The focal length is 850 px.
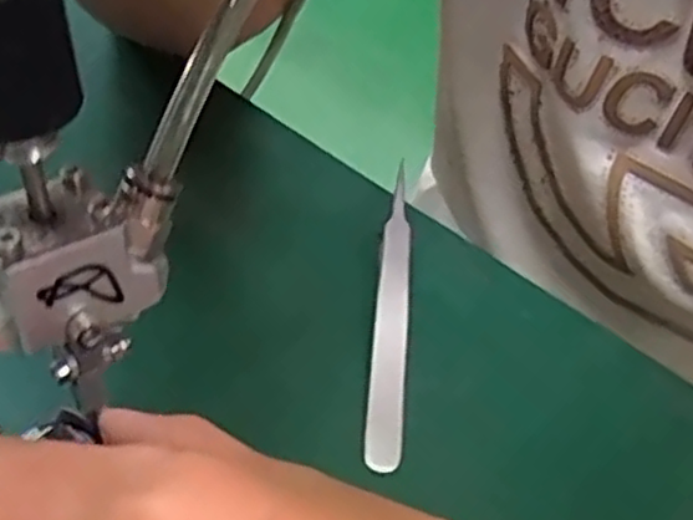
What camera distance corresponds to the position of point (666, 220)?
0.939 feet

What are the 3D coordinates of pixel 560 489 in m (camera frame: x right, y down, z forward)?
(0.058, 0.063, 0.232)

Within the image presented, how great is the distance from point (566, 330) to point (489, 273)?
0.096 feet

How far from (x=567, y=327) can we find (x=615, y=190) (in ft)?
0.204

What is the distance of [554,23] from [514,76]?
3.7 centimetres

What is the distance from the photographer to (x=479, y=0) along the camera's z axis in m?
0.311

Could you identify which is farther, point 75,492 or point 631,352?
point 631,352

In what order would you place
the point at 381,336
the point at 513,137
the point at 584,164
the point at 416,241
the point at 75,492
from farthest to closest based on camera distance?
1. the point at 513,137
2. the point at 584,164
3. the point at 416,241
4. the point at 381,336
5. the point at 75,492

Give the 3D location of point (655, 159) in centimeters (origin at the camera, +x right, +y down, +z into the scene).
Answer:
(10.3, -3.3, 28.3)

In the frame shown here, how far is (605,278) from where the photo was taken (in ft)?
1.033

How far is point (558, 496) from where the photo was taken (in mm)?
231

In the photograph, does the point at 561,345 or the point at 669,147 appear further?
the point at 669,147

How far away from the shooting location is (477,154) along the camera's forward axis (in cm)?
34.9

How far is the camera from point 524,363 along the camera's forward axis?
0.250 m

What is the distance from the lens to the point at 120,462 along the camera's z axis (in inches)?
5.32

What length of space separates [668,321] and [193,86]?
212 millimetres

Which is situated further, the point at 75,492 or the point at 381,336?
the point at 381,336

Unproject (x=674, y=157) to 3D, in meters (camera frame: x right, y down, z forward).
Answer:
(0.108, -0.034, 0.280)

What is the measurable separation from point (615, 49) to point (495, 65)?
0.060 metres

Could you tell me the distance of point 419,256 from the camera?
264 millimetres

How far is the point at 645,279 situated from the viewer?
0.981 feet

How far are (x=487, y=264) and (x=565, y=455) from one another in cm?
6.4

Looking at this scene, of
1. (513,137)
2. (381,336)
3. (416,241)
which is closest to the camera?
(381,336)
